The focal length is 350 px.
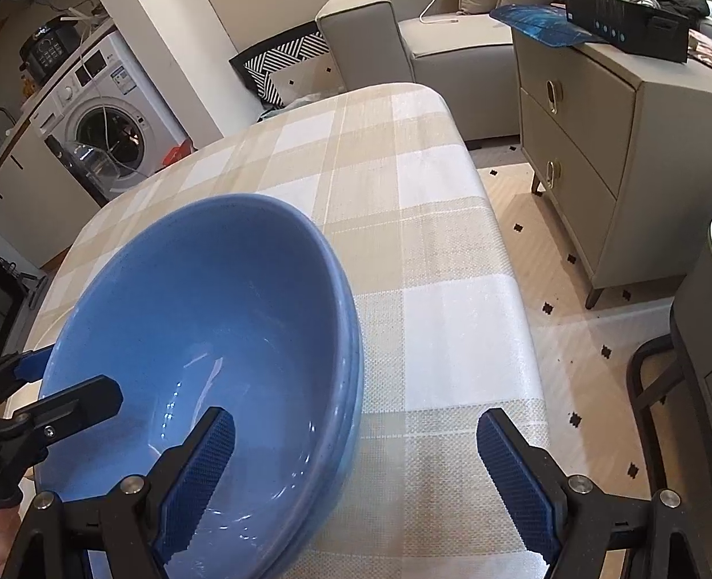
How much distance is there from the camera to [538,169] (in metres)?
0.669

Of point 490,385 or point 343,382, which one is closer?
point 343,382

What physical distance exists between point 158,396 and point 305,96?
1.671m

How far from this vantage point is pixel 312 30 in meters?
1.240

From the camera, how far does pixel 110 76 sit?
83.3 cm

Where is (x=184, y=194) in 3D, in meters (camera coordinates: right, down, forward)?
(-0.223, -0.128, 0.408)

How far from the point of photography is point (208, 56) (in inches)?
42.73

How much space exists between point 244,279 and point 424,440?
0.378ft

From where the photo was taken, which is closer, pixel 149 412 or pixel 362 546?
pixel 362 546

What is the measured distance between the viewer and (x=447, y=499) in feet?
0.438

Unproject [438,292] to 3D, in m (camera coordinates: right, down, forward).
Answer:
(0.048, 0.002, 0.200)

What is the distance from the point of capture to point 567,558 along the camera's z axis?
0.139 ft

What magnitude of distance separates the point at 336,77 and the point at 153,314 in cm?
163.4

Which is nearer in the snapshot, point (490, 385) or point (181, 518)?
point (181, 518)

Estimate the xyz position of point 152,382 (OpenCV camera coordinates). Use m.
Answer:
(-0.110, 0.048, 0.161)

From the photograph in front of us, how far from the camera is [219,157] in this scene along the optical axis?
44.0 centimetres

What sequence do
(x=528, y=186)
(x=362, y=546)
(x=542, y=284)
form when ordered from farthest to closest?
1. (x=528, y=186)
2. (x=542, y=284)
3. (x=362, y=546)

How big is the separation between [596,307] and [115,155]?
1.671 meters

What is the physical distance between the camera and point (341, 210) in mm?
274

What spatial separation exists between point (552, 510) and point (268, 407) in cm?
13.0

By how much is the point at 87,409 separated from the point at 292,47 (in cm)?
168.2

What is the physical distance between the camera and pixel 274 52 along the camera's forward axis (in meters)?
1.317

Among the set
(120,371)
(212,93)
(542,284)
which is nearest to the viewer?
(120,371)
